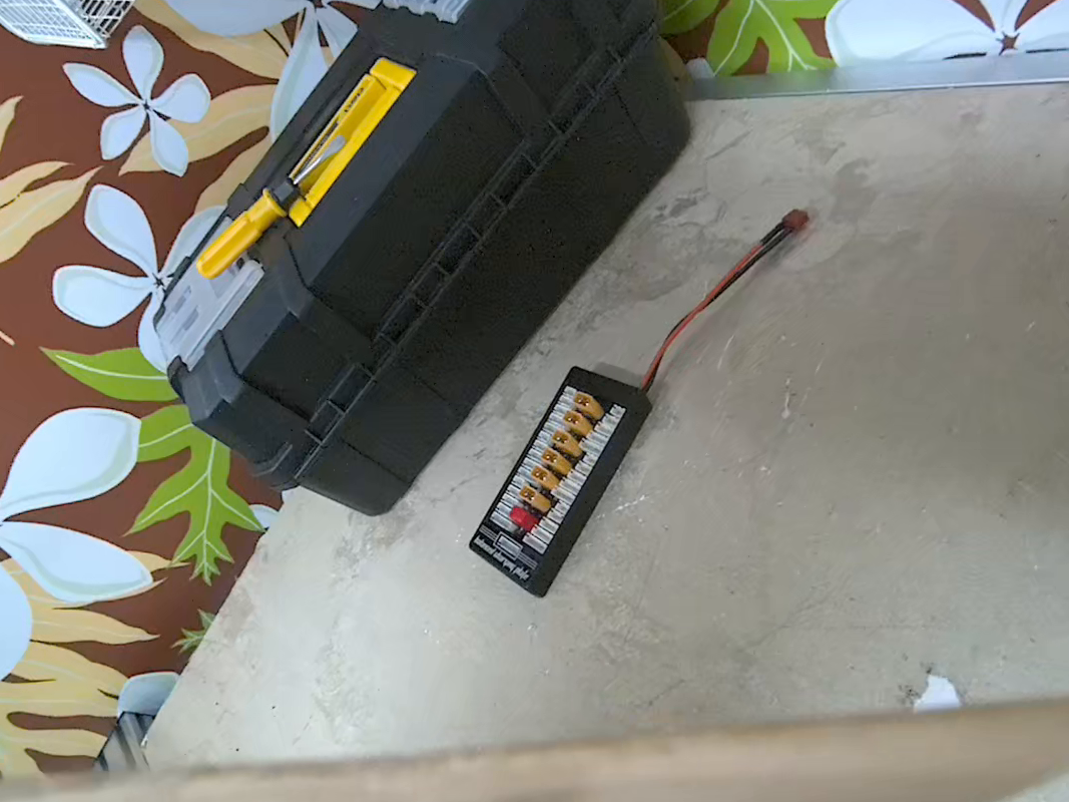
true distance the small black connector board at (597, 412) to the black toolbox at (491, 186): 0.157m
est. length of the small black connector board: 0.141m
